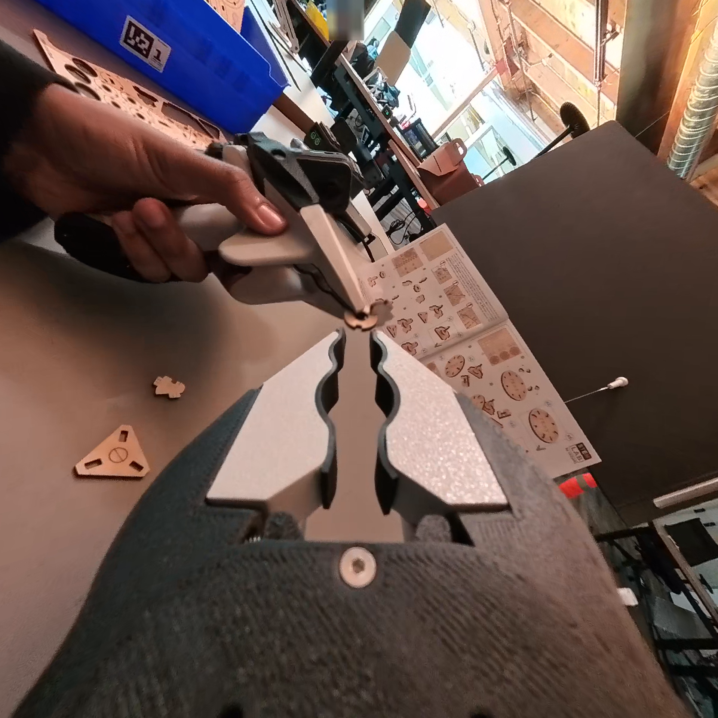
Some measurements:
Q: Would the spot at pixel (48, 699) be farther from the viewpoint than the spot at pixel (318, 383)? (yes/no)
A: no
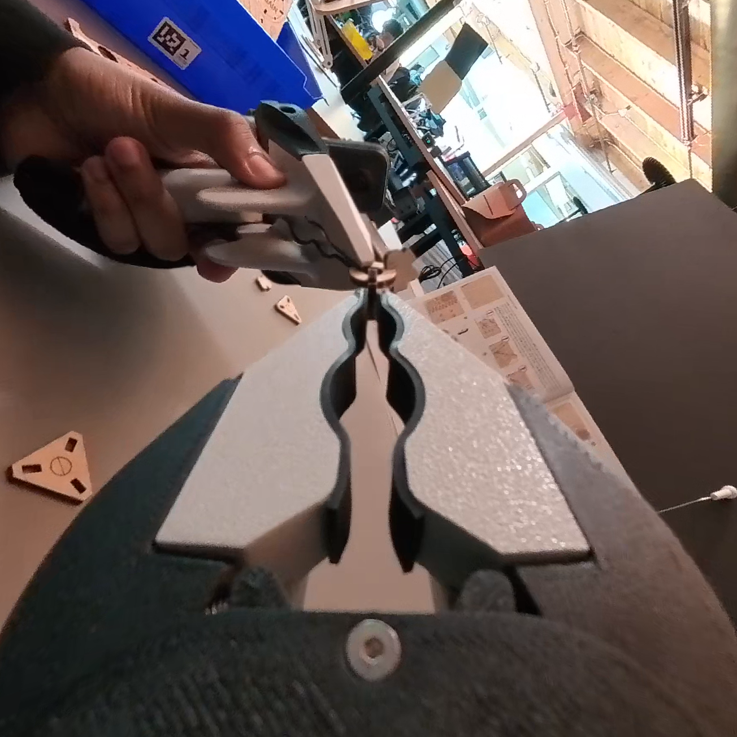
Q: Would the spot at pixel (651, 439) be farther from the viewpoint than the spot at pixel (306, 238)? (yes/no)
A: yes
